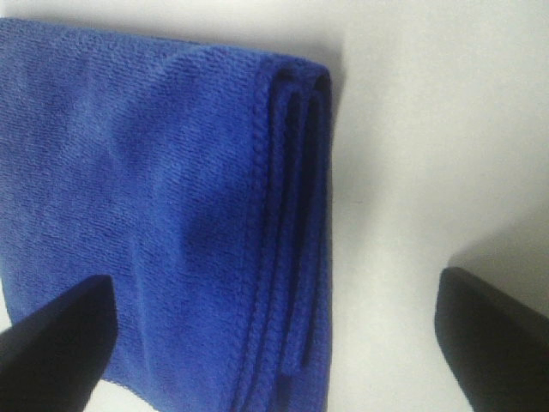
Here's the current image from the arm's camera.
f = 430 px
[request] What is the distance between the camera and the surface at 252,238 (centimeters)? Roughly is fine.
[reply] 13 cm
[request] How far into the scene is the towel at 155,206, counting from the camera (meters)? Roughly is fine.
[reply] 0.15 m
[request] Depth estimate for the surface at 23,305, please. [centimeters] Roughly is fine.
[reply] 20 cm
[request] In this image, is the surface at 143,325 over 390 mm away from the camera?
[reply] no
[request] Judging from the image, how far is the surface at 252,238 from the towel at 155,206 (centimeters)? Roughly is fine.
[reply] 4 cm
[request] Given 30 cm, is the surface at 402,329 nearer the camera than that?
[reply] yes
